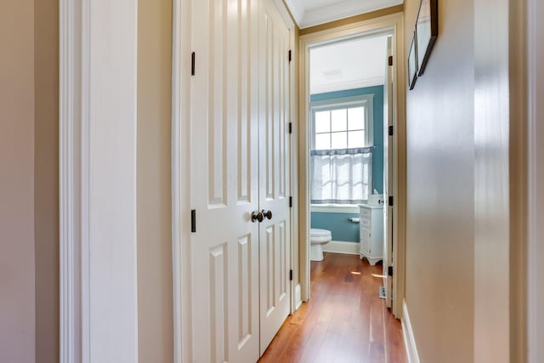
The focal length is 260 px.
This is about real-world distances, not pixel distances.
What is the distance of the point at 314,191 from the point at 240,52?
319cm

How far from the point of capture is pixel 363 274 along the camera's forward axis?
10.1ft

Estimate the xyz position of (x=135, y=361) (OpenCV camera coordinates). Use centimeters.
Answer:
(-39, 52, 75)

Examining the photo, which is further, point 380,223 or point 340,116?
point 340,116

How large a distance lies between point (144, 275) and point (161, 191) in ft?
0.89

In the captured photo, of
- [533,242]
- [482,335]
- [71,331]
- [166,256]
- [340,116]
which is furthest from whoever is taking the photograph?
[340,116]

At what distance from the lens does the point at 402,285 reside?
2057 mm

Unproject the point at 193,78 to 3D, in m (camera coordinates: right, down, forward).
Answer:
(-0.31, -0.40, 1.01)

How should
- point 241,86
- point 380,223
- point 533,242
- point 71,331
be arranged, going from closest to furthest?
point 533,242 < point 71,331 < point 241,86 < point 380,223

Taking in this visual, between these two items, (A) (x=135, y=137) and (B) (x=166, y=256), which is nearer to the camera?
(A) (x=135, y=137)

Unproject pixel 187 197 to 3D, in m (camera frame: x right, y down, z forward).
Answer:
(-0.32, 0.06, 0.97)

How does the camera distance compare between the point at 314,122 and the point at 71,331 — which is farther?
the point at 314,122

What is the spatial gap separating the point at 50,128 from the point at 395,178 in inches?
83.2

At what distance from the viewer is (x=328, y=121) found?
14.2 feet

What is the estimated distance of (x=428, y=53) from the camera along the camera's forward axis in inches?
43.1

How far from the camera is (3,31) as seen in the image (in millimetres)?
612

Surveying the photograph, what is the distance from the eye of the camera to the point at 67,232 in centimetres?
61

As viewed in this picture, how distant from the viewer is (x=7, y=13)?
2.02 feet

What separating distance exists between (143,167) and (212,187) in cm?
36

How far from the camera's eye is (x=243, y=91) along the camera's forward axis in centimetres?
140

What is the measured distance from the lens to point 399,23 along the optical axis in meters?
2.06

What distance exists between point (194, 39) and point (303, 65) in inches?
60.1

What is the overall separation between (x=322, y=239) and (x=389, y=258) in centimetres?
134
